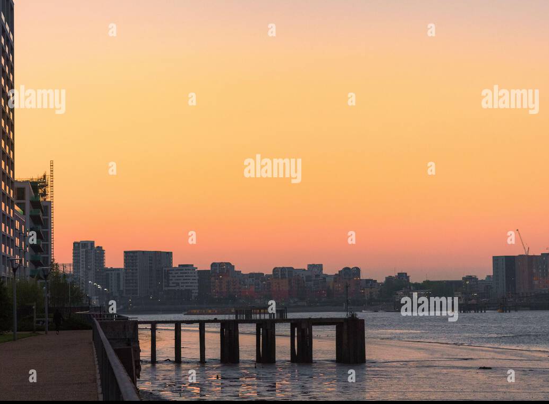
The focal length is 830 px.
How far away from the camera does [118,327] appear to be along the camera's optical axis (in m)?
49.0

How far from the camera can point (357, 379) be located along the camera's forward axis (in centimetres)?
7048

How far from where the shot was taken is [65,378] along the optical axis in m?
28.3

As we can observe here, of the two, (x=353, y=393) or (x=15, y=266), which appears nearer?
(x=353, y=393)

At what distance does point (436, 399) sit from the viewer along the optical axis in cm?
5547

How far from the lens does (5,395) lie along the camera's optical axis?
2359 centimetres

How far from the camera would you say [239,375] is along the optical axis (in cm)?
7496

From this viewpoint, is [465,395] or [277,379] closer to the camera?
[465,395]

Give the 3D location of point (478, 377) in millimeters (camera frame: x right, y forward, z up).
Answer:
(17797, 73071, -15329)

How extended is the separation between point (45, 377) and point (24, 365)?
6.60 meters

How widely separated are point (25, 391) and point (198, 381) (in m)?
45.2

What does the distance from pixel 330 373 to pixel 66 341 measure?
2842 centimetres

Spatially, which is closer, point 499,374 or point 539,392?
point 539,392

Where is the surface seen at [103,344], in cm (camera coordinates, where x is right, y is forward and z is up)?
(-365, 1785, -305)

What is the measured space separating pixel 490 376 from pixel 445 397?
18401 millimetres

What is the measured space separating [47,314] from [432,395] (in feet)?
112

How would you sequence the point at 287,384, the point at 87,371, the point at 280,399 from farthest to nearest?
1. the point at 287,384
2. the point at 280,399
3. the point at 87,371

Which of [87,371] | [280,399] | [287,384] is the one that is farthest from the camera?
[287,384]

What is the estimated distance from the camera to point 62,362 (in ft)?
116

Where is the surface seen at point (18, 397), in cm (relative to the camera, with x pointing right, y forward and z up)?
(-702, 2293, -536)

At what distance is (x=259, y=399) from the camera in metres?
54.3

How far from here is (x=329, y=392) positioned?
5993cm
